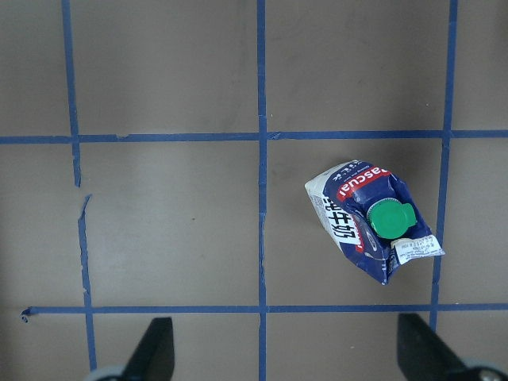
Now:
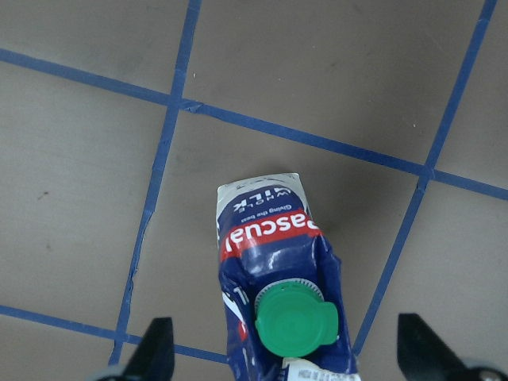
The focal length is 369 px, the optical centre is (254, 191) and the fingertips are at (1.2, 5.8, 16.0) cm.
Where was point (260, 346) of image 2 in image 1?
[377, 237]
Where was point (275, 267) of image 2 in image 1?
[371, 195]
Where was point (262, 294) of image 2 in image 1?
[370, 210]
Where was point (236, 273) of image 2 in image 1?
[353, 203]
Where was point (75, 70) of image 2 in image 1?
[196, 134]
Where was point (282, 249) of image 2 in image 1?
[372, 186]
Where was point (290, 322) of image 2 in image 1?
[389, 218]
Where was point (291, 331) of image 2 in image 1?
[391, 223]
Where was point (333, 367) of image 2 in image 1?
[419, 236]
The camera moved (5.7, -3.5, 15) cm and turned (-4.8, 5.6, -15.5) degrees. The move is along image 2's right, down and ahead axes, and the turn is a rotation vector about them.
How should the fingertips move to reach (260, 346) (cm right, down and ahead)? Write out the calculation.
Same point in image 1: (377, 237)
Lens distortion: small
Corrected for the turn = (377, 237) rotated by (4.8, -5.6, 15.5) degrees = (326, 231)
Disparity in y = 231 - 346 = -115 px
Pixels from centre = 231 - 191 = 40 px
Depth = (focal length * move down - pixels from centre * move ahead) / disparity = (369 * (-3.5) - 40 * 15) / (-115) = (-1291.5 - 600) / (-115) = -1891.5 / (-115) = 16.4 cm
Right of the camera = (x - centre x) * depth / focal length = (260 - 254) * 16.4 / 369 = 0.3 cm
Down from the camera = (y - centre y) * depth / focal length = (346 - 191) * 16.4 / 369 = 6.9 cm
From the fingertips = (right, down, depth) - fingertips = (0.3, 6.9, 16.4) - (1.2, 5.8, 16.0) = (-0.9, 1.1, 0.4) cm
Would the fingertips close on that exact spot? maybe
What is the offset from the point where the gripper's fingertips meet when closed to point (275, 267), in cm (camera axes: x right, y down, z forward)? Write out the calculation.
Same point in image 1: (371, 195)
Lens distortion: small
Corrected for the turn = (371, 195) rotated by (4.8, -5.6, 15.5) degrees = (332, 190)
Disparity in y = 190 - 267 = -77 px
Pixels from centre = 190 - 191 = -1 px
Depth = (focal length * move down - pixels from centre * move ahead) / disparity = (369 * (-3.5) - (-1) * 15) / (-77) = (-1291.5 - (-15)) / (-77) = -1276.5 / (-77) = 16.6 cm
Right of the camera = (x - centre x) * depth / focal length = (275 - 254) * 16.6 / 369 = 0.9 cm
Down from the camera = (y - centre y) * depth / focal length = (267 - 191) * 16.6 / 369 = 3.4 cm
From the fingertips = (right, down, depth) - fingertips = (0.9, 3.4, 16.6) - (1.2, 5.8, 16.0) = (-0.3, -2.4, 0.6) cm
Would the fingertips close on that exact spot? no
